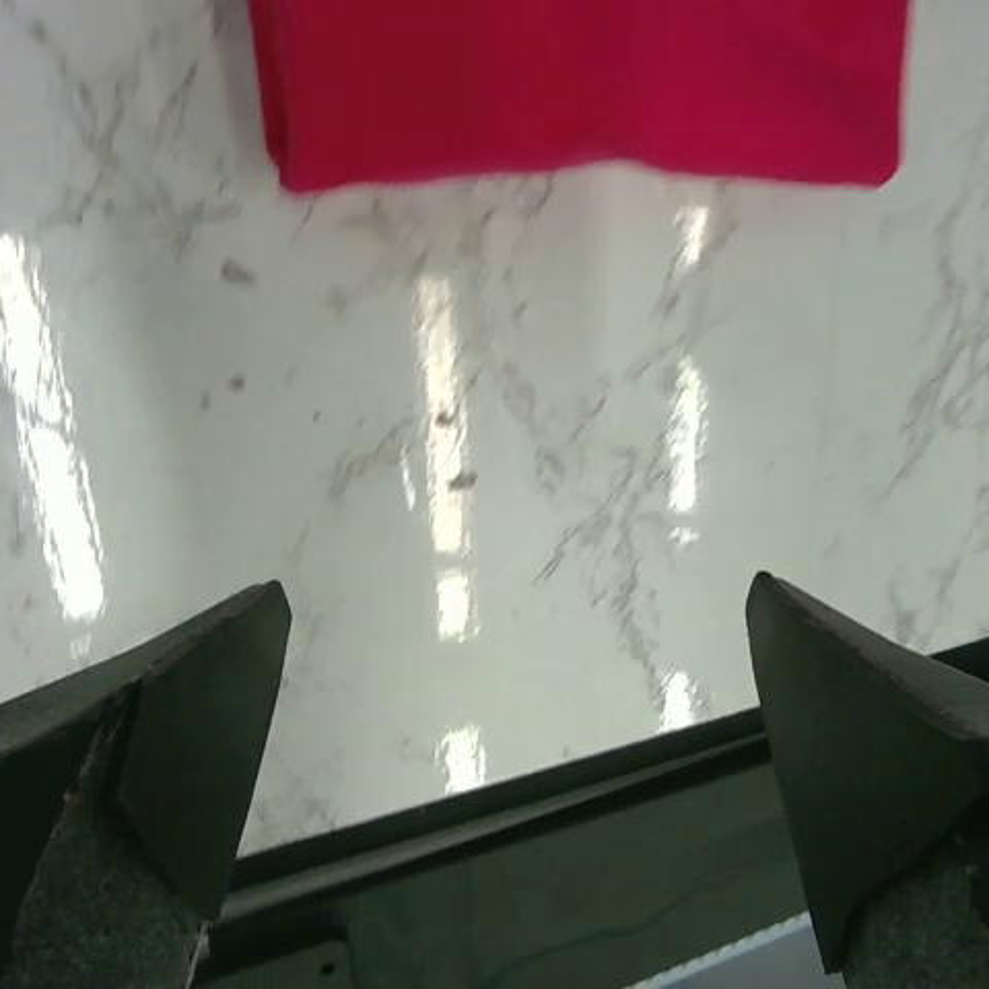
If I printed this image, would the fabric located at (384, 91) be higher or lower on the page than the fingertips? Higher.
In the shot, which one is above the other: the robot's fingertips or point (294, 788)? The robot's fingertips.
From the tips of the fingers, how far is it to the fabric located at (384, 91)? 16.8 cm.
